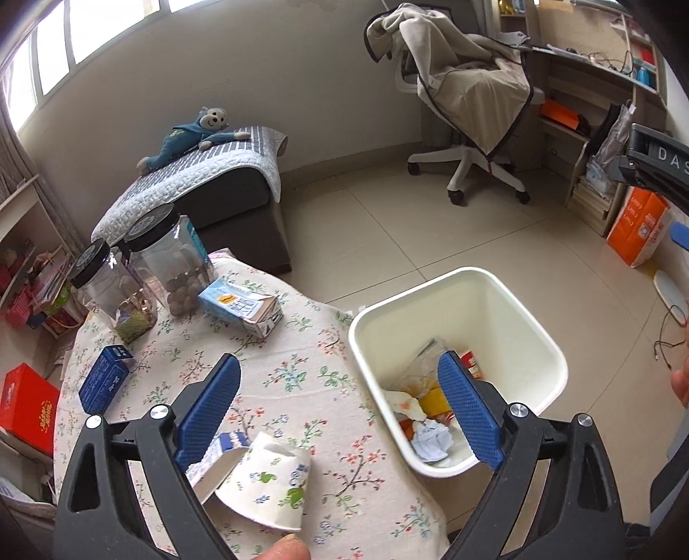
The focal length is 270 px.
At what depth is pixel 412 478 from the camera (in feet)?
0.648

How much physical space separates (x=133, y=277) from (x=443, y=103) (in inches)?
34.74

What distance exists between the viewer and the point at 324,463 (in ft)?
0.700

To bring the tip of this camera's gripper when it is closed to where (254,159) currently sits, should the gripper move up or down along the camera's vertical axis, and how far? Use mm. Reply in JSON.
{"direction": "up", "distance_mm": 324}

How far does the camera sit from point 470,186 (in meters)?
1.014

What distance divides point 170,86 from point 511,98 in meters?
1.262

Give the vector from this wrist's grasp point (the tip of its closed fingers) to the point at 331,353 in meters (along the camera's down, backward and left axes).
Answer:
(0.044, -0.170, 0.008)

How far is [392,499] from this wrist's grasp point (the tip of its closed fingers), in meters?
0.173

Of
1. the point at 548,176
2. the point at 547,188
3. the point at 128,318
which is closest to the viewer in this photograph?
the point at 128,318

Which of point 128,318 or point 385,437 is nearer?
point 385,437

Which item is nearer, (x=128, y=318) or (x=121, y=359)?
(x=121, y=359)

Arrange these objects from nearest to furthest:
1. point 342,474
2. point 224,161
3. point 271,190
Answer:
1. point 342,474
2. point 224,161
3. point 271,190

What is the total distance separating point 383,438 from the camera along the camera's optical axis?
0.745 ft

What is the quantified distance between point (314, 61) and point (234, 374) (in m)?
1.239

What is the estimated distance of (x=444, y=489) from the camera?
34.2 centimetres

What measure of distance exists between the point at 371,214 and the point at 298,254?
1.031ft

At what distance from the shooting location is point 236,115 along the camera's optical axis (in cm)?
90.2

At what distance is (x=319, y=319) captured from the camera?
340mm

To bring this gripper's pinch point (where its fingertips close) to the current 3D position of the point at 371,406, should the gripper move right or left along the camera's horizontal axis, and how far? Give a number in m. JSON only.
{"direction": "right", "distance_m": 0.034}

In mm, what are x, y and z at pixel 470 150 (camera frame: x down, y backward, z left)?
(-579, -937, -567)

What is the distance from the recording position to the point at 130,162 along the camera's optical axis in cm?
82.5

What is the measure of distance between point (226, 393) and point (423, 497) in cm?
22.5

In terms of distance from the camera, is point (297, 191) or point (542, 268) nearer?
point (542, 268)

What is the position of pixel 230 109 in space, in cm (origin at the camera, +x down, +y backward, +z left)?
(-74.3, -87.5, 45.9)

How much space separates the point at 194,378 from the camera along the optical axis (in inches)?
11.76

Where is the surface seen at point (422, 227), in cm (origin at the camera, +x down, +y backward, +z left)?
(-19.6, -85.8, -28.3)

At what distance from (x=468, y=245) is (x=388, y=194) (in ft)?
1.385
